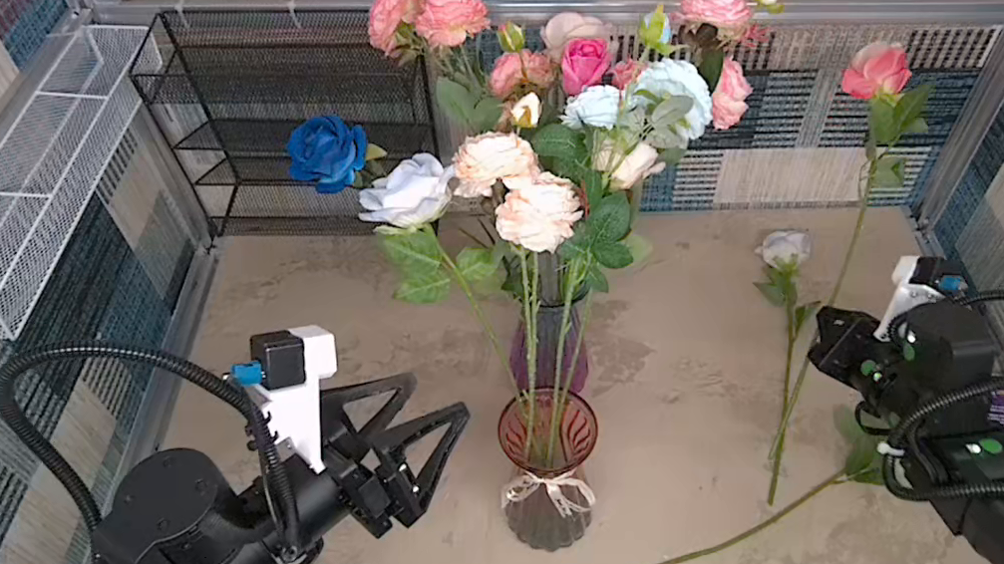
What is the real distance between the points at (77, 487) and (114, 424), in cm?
58.4
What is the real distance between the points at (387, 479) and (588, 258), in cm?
30.7
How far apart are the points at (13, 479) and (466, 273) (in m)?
0.551
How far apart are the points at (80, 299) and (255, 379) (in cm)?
60.4
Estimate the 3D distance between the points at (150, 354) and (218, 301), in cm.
75.0
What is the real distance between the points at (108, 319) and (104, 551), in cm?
69.2
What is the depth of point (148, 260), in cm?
109.8
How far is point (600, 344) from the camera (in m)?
1.080
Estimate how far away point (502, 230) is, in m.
0.670
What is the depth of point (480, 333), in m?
1.083
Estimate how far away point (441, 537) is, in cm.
89.5
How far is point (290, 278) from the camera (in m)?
1.170
